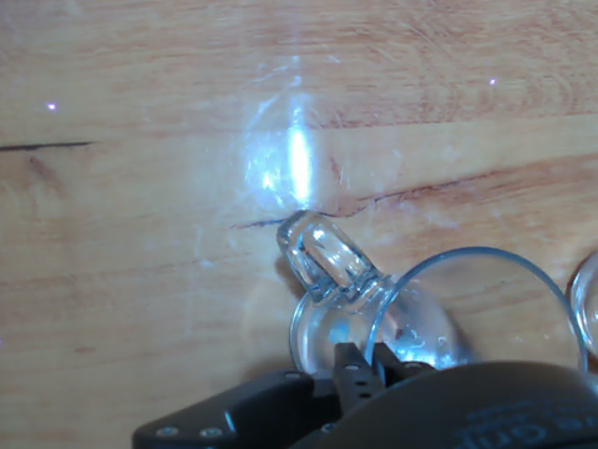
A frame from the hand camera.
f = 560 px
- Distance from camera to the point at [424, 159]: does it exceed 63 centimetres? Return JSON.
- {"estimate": false}
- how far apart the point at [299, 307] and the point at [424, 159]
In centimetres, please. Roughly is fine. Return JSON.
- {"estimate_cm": 12}
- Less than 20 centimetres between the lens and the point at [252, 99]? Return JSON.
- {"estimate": false}
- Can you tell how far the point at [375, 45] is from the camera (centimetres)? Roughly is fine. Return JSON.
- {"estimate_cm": 35}
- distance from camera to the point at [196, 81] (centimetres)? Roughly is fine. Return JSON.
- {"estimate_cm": 35}
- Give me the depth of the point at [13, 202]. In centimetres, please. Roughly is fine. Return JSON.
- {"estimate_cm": 34}
